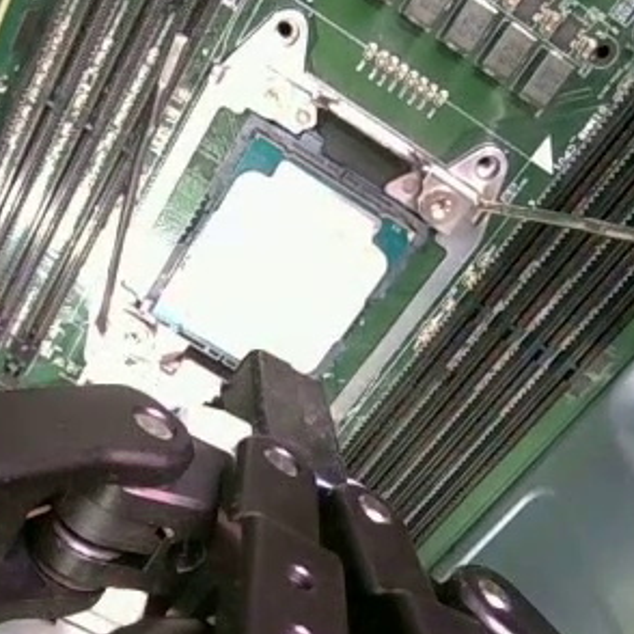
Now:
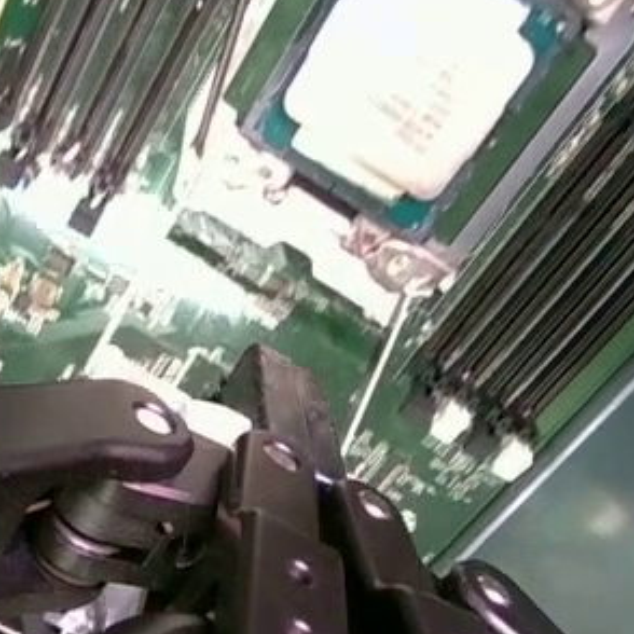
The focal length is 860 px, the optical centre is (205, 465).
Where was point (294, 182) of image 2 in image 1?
[187, 354]
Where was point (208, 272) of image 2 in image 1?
hidden
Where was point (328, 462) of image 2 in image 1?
on the gripper
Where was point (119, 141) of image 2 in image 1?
[33, 316]
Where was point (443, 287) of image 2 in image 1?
hidden
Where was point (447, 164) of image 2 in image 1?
[323, 344]
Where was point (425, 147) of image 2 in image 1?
[299, 331]
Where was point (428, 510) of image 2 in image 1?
hidden
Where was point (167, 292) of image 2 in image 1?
hidden
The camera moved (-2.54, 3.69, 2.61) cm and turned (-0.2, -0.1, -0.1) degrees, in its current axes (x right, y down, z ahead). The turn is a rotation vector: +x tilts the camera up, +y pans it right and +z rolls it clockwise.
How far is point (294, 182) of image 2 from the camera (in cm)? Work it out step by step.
Match in image 1: (187, 354)
Lens distortion: small
With the camera's turn undone = (187, 354) rotated by (0.2, 0.1, 0.1) degrees = (189, 351)
Shift in y = 351 - 182 = 169 px
Pixels from centre = 351 - 465 = -114 px
Depth = (focal length · move down - pixels from centre · move ahead) / shift = (860 · 3.69 - (-114) · 2.61) / 169 = (3173.4 - (-297.54)) / 169 = 3470.94 / 169 = 20.5 cm
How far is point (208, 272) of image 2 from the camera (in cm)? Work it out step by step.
Match in image 1: hidden, so can't triangulate
Estimated depth ≈ 22.2 cm
